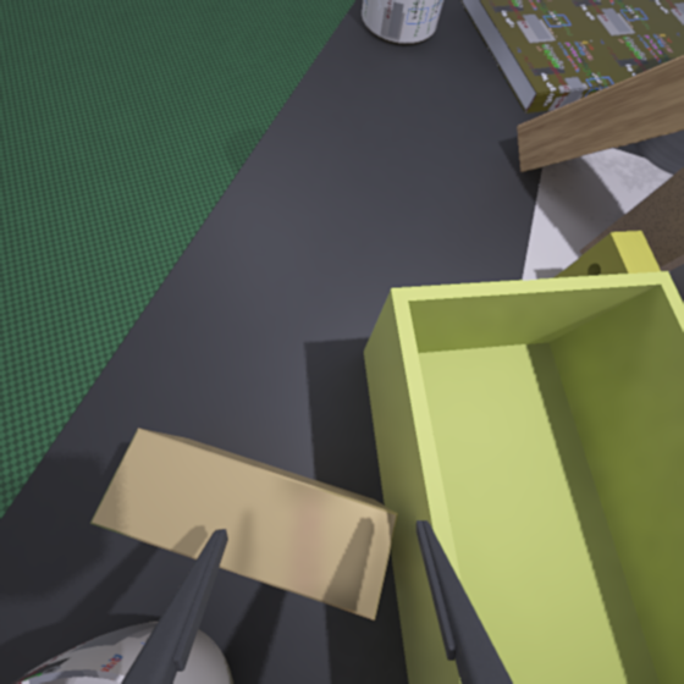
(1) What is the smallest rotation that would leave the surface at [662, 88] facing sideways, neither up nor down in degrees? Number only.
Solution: 0
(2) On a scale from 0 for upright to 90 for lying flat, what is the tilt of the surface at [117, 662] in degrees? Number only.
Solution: 2
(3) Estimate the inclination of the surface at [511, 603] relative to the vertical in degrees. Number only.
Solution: 90
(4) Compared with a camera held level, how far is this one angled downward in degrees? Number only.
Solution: 70
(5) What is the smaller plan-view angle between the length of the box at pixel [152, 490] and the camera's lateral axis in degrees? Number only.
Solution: 17
